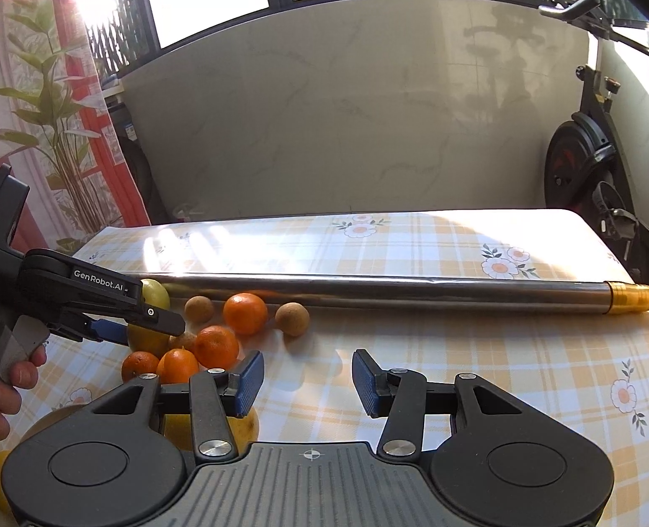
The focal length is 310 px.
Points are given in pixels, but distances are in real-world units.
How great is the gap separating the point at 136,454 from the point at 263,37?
1560 millimetres

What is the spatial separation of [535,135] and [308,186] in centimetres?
115.9

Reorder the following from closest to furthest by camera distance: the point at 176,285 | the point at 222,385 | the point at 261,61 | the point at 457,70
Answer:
the point at 222,385
the point at 176,285
the point at 457,70
the point at 261,61

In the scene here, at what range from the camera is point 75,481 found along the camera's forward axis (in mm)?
33

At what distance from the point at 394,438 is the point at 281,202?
161.1 centimetres

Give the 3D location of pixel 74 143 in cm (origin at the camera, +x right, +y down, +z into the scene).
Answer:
(-82.2, -42.5, 74.3)

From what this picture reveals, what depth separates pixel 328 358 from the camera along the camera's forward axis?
24.6 centimetres

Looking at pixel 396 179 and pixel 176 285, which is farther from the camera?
pixel 396 179

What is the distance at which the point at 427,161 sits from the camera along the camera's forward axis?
1346mm

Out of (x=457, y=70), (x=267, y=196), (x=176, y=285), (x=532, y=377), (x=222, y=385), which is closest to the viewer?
(x=222, y=385)

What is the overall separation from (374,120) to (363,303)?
1239mm

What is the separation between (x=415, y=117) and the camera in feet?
4.081

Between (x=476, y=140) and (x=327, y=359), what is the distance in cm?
136.7

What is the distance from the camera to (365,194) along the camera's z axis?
149.8cm

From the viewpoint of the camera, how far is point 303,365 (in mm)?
244

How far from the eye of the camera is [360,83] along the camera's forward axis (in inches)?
47.49

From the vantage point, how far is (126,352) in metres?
0.281

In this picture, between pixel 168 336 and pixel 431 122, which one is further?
pixel 431 122

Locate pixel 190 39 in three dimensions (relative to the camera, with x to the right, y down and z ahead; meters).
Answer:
(-0.696, -1.238, 1.265)

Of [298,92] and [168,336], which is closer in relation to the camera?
[168,336]

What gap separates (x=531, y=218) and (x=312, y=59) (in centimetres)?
120.8

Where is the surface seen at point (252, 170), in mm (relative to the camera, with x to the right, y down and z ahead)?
(-364, -482, 1543)

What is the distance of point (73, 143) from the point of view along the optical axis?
741mm
